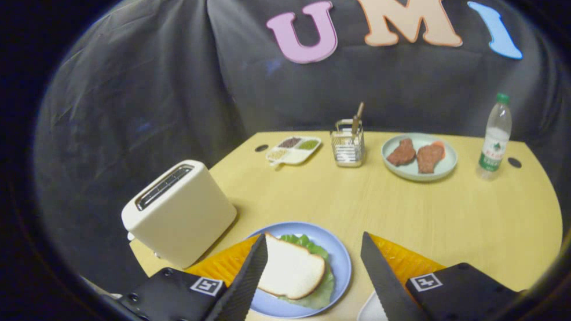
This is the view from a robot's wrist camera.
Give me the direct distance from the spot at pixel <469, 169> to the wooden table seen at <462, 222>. 19.9 cm
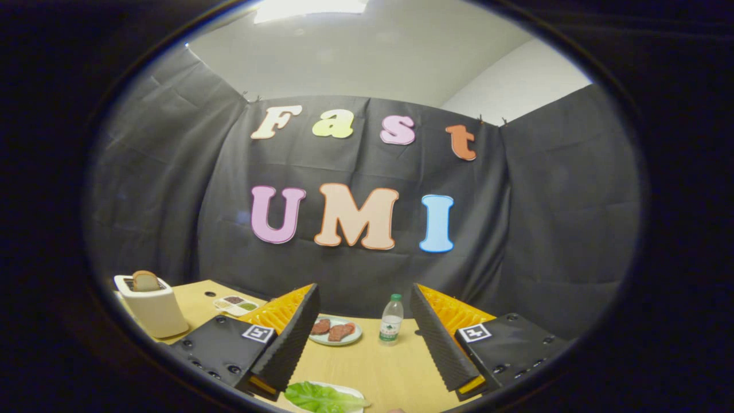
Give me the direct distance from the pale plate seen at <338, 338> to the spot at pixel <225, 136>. 144.4 cm
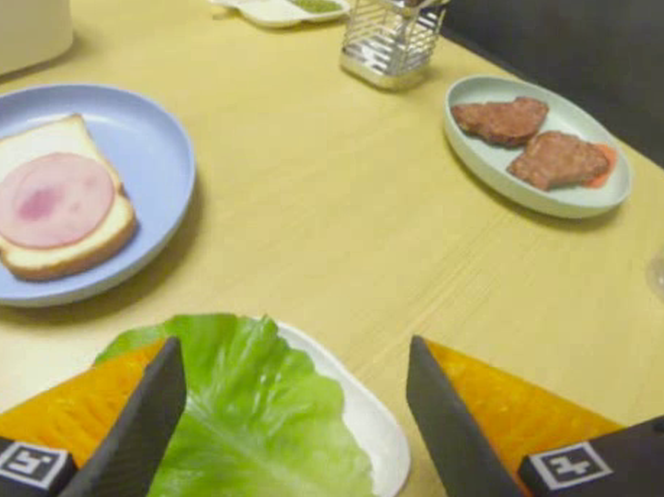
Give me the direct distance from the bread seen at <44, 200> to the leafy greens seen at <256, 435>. 20.7 cm
